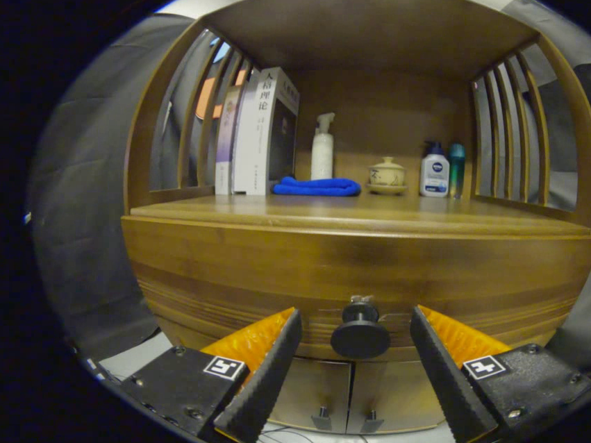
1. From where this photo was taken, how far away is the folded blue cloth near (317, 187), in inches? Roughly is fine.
Looks like 14 in.
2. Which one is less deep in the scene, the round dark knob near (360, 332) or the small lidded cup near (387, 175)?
Looks like the round dark knob.
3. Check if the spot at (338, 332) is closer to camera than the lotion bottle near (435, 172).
yes
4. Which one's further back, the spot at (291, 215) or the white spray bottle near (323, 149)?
Farther: the white spray bottle near (323, 149)
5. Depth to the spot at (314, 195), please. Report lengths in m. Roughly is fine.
Estimated at 0.34 m.
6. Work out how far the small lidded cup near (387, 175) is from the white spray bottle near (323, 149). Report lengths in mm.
144 mm or so.
